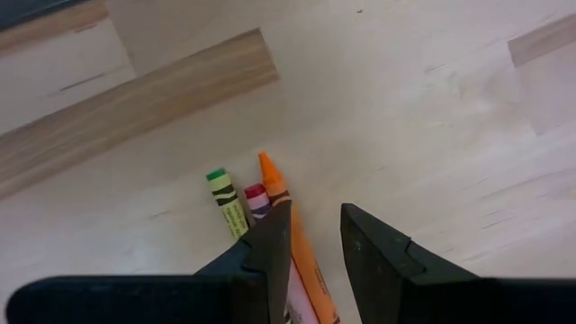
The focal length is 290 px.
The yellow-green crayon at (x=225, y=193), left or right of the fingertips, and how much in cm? left 3.6
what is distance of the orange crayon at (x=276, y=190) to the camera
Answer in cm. 11.7
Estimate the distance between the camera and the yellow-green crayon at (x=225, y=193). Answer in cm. 11.6
